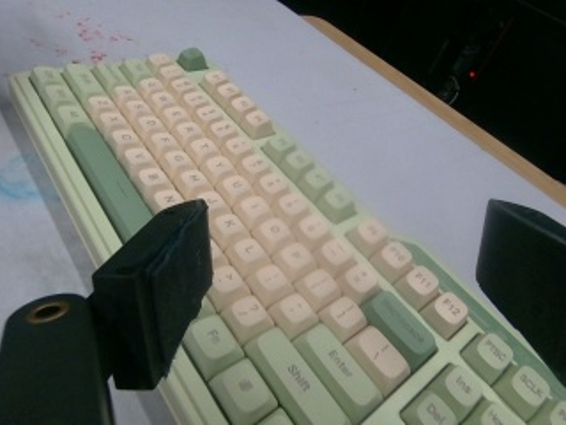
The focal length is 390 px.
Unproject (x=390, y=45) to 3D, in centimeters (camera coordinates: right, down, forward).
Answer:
(40.8, -63.7, 143.1)

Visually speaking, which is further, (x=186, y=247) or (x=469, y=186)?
(x=469, y=186)

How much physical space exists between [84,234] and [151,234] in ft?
0.45

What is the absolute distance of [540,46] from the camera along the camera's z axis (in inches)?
57.76

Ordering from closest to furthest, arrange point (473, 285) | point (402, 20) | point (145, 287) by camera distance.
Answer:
point (145, 287) → point (473, 285) → point (402, 20)

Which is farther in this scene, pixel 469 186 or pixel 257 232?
pixel 469 186

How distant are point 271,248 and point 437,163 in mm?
235

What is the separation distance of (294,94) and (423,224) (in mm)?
189

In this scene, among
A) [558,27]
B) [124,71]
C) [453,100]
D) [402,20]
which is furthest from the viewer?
[453,100]

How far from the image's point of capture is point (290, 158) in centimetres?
24.2

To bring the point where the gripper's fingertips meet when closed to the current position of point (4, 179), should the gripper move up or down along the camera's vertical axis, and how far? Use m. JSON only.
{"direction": "up", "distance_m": 0.025}

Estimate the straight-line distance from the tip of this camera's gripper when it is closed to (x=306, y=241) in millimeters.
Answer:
92

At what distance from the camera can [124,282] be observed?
67 mm

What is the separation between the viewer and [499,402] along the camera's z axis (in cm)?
15.6

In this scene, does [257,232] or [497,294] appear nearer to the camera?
[497,294]

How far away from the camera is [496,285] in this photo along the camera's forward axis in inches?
3.47

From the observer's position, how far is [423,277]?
19.2 centimetres

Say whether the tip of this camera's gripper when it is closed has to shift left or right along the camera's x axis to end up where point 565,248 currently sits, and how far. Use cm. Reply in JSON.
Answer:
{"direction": "right", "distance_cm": 3.6}

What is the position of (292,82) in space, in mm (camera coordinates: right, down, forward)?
(11, -138, 409)

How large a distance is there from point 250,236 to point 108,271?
13.4cm

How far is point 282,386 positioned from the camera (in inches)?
5.85

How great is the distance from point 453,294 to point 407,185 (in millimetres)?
152

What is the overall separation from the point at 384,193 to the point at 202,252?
0.770 feet

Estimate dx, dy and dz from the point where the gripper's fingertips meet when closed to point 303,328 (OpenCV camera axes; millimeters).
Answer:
(-9, 45, 58)

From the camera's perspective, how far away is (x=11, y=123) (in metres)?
0.26

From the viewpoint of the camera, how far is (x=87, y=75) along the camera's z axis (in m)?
0.27

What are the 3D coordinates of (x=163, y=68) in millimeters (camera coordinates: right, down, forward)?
(-88, -107, 292)
